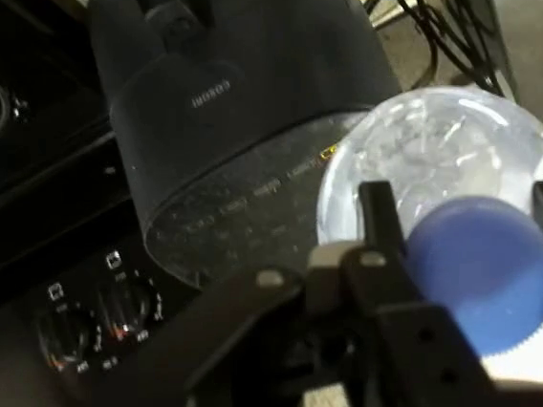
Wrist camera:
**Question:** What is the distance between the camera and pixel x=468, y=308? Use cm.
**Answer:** ~13.3 cm.

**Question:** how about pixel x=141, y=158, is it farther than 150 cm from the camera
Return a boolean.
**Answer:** False

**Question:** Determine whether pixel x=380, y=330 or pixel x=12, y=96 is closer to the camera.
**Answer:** Pixel x=380, y=330.

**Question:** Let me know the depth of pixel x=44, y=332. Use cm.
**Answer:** ~74.2 cm.

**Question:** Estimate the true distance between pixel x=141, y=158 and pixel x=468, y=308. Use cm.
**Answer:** ~48.8 cm.

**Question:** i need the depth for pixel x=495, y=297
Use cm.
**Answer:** ~13.3 cm.

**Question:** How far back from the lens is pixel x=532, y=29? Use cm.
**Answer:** ~51.6 cm.

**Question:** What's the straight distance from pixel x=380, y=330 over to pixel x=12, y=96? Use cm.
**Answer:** ~70.6 cm.

